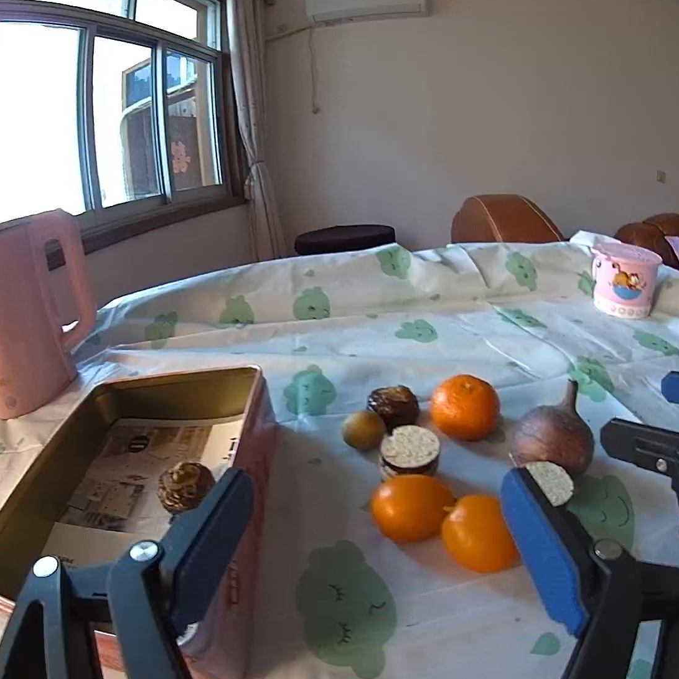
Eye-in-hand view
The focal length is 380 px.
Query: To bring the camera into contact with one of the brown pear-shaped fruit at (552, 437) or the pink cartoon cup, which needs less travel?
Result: The brown pear-shaped fruit
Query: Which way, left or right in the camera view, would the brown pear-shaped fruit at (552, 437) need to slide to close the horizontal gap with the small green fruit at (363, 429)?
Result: Left
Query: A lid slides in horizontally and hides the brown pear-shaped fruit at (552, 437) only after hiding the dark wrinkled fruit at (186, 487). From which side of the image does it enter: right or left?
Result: Left
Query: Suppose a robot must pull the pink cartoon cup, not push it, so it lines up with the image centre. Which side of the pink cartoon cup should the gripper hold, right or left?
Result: Left
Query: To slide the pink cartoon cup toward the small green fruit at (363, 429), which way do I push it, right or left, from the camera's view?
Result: Left
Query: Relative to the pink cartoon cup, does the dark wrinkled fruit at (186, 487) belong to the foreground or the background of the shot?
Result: The foreground
